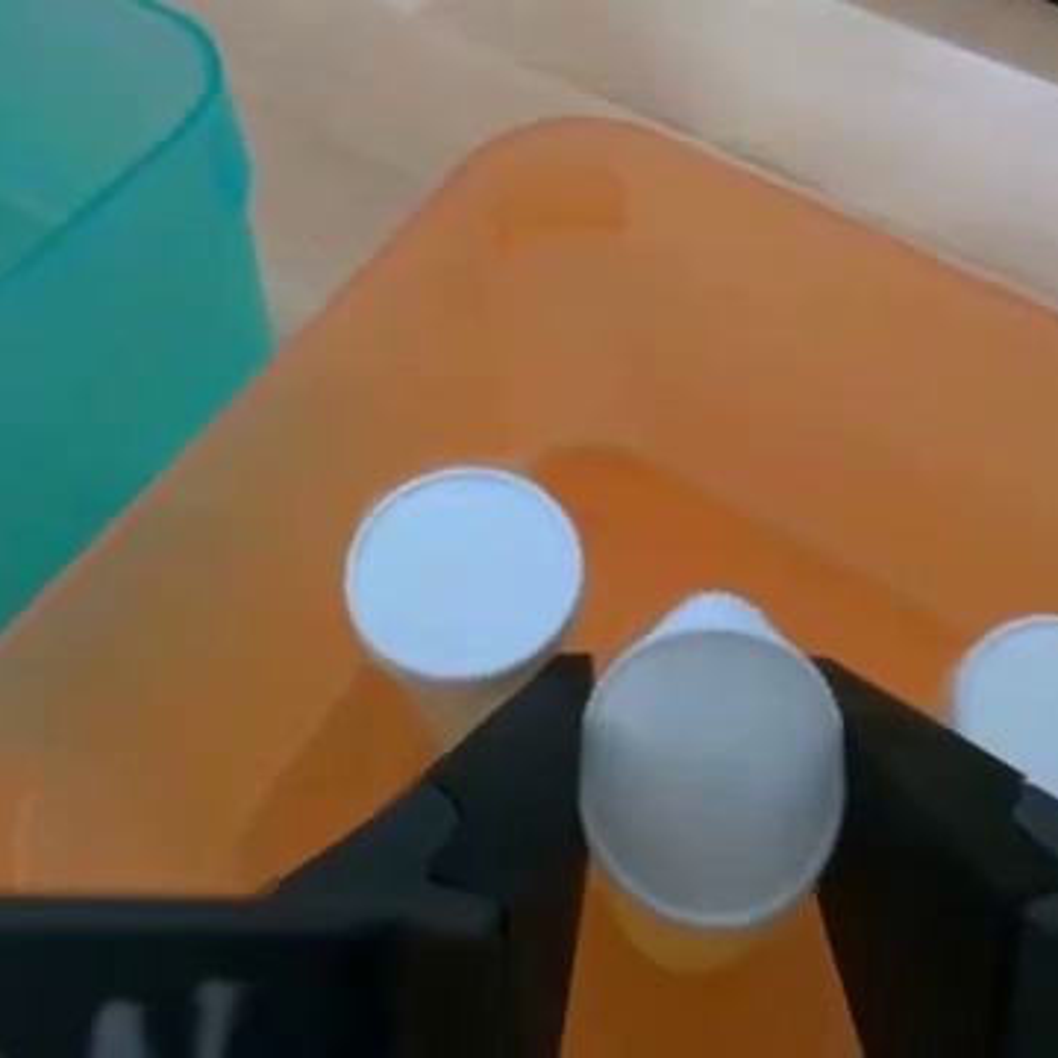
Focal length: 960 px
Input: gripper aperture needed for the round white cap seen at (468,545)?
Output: I'd say 26mm.
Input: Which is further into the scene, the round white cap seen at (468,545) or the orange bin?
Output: the orange bin
